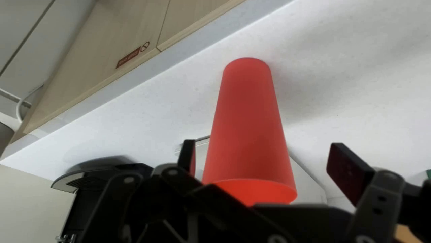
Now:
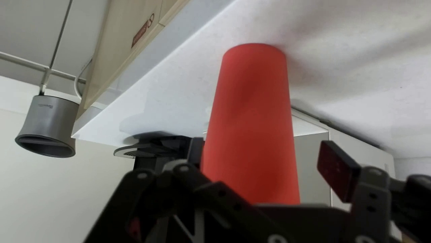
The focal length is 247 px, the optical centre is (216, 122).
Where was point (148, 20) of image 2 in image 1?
[142, 46]
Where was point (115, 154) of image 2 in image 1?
[54, 184]
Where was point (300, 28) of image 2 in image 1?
[286, 52]
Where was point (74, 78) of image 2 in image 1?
[19, 100]
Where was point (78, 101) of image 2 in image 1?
[16, 125]
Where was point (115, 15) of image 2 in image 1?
[85, 47]
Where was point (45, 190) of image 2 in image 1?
out of view
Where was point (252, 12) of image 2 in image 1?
[259, 33]
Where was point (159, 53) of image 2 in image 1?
[167, 62]
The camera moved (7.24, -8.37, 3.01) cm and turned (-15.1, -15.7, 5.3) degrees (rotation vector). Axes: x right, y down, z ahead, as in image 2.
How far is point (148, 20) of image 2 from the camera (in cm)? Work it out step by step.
In image 1: (142, 46)
Lens distortion: small
With the camera's turn undone = (142, 46) rotated by (15.1, 15.7, -5.3) degrees = (197, -23)
Shift in x = 197 − 148 = 49 px
Pixels from centre = 197 − 216 = -19 px
Depth = (focal length × move right − pixels from centre × move ahead) / shift = (247 × 7.24 − (-19) × 3.01) / 49 = (1788.28 − (-57.19)) / 49 = 1845.47 / 49 = 37.7 cm
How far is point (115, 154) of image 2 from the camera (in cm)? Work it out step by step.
In image 1: (54, 184)
Lens distortion: small
With the camera's turn undone = (54, 184) rotated by (15.1, 15.7, -5.3) degrees = (144, 124)
Shift in y = 124 − 154 = -30 px
Pixels from centre = 124 − 122 = 2 px
Depth = (focal length × move down − pixels from centre × move ahead) / shift = (247 × (-8.37) − 2 × 3.01) / (-30) = (-2067.39 − 6.02) / (-30) = -2073.41 / (-30) = 69.1 cm
